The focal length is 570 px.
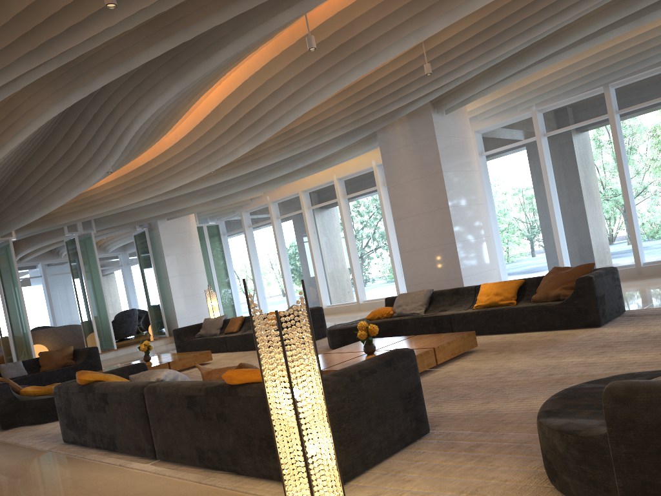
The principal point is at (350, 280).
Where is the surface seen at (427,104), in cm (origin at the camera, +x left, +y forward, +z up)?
(-134, 990, 305)

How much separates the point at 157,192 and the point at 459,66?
734 cm

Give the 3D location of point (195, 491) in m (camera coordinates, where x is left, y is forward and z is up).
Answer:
(0.95, 3.49, -1.28)

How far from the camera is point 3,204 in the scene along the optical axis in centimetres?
1243

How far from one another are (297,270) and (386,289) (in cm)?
333

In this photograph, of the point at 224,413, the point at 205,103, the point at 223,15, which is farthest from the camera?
the point at 205,103

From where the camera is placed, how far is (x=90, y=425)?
4.97m

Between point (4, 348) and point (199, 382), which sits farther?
point (4, 348)

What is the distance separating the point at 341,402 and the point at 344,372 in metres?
0.19

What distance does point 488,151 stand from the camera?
39.6ft

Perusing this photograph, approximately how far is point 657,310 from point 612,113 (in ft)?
16.7

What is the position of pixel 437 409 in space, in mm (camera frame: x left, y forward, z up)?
(-639, 4203, -945)

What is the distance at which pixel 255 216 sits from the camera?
1762 centimetres

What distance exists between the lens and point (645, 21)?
7293 mm

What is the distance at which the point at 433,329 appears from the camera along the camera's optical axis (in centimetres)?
767

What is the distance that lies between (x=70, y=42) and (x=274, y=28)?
180 cm

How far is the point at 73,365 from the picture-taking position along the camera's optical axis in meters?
11.1

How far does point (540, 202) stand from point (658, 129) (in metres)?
2.44

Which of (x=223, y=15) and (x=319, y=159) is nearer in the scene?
(x=223, y=15)

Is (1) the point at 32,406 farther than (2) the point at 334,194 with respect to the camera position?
No

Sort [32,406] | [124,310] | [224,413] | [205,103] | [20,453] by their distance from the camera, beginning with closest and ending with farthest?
1. [224,413]
2. [20,453]
3. [32,406]
4. [205,103]
5. [124,310]

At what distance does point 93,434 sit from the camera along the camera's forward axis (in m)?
4.96

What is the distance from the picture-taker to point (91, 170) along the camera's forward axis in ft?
31.9
